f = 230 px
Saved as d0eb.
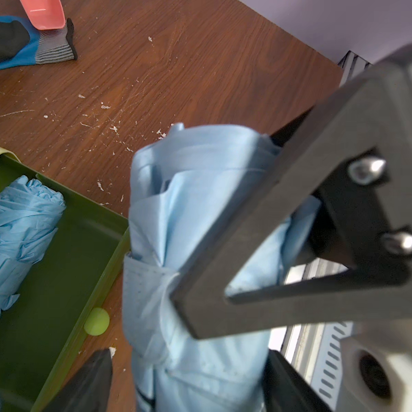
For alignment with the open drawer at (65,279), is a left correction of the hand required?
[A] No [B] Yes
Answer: B
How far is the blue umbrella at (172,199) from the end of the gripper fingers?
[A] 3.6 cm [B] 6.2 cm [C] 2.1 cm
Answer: B
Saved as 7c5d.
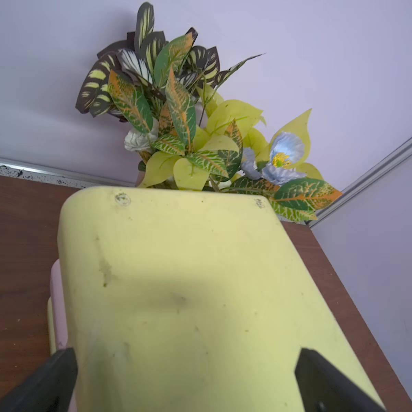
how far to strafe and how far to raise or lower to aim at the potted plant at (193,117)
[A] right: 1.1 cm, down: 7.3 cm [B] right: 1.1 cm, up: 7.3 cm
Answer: B
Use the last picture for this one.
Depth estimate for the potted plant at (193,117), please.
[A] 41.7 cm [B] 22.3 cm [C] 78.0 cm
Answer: B
